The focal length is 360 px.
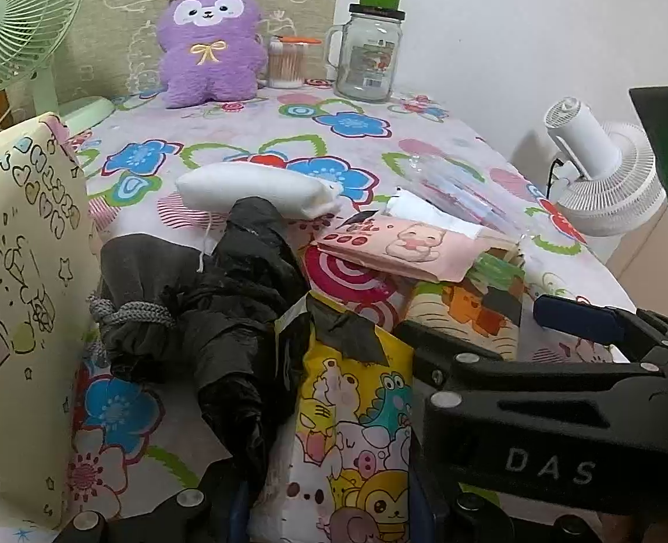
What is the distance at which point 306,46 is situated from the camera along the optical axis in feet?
1.368

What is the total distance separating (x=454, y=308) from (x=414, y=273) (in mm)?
26

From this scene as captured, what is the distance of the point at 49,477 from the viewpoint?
0.248 ft

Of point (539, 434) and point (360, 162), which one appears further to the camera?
point (360, 162)

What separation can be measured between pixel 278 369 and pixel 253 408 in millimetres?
15

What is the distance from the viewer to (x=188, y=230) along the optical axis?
207 millimetres

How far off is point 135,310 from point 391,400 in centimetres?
9.3

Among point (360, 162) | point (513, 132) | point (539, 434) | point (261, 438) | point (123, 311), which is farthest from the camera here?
point (513, 132)

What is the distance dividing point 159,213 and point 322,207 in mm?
112

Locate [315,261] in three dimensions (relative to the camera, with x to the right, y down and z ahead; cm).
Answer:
(-1.0, -0.6, 19.6)

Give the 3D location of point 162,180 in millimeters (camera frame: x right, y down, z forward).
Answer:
(-131, -76, 251)

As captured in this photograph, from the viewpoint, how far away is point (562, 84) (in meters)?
0.596

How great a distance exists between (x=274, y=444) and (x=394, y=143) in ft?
1.056

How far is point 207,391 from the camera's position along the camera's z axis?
0.278 feet

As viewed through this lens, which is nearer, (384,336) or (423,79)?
(384,336)

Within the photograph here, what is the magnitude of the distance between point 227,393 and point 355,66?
45.5 cm

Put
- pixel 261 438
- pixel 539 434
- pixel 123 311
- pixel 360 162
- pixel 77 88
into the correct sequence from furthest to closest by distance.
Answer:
pixel 77 88 > pixel 360 162 > pixel 123 311 > pixel 261 438 > pixel 539 434

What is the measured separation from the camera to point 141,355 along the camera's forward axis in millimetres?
113

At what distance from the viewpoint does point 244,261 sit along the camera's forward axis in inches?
4.91

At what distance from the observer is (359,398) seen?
9.5cm

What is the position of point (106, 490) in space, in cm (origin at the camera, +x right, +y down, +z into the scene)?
(-8.6, 7.7, 9.5)

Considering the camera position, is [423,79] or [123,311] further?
[423,79]

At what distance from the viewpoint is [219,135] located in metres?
0.321
